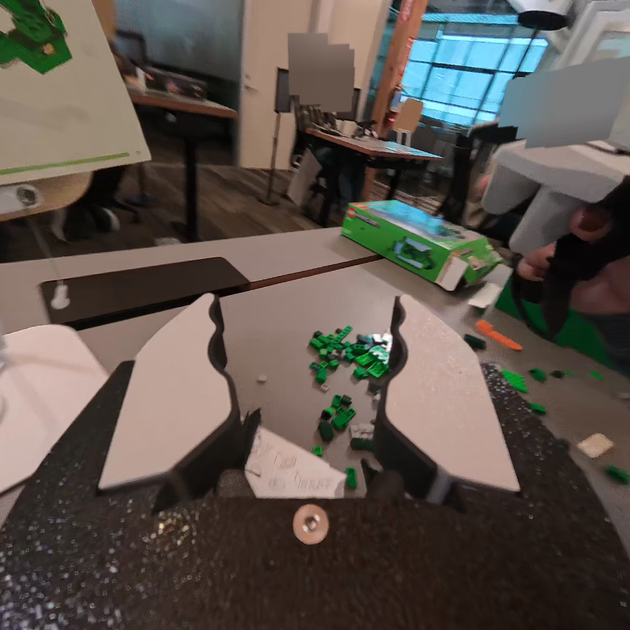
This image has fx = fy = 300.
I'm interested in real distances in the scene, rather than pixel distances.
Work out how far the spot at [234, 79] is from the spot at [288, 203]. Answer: Best guess: 5.4 ft.
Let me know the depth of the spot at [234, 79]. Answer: It's about 11.3 ft away.
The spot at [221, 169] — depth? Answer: It's roughly 12.6 ft from the lens.
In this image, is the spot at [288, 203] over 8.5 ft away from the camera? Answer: Yes.
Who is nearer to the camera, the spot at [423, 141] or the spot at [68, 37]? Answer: The spot at [68, 37], it seems.
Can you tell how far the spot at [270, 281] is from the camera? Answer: I'd estimate 1.7 ft.
